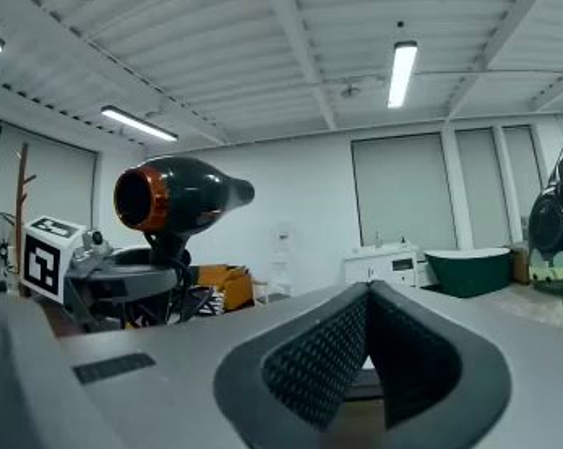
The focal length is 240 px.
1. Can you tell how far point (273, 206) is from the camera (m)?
4.31 meters
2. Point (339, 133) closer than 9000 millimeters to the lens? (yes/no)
yes
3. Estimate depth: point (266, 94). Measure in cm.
298 centimeters
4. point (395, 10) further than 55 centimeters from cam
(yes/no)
yes
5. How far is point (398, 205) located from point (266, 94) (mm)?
2636 millimeters
